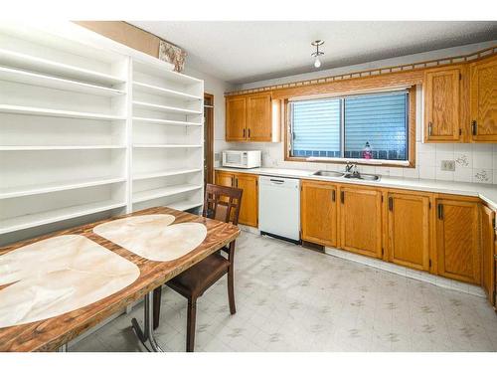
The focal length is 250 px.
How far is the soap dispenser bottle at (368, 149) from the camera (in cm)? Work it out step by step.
Edge pixels: (367, 141), (367, 159)
Physical size ≈ 24.4 cm
Size in the image = 159 - 141 = 18 px
Depth = focal length × physical size / size in the image = 250 × 24.4 / 18 = 338.9 cm
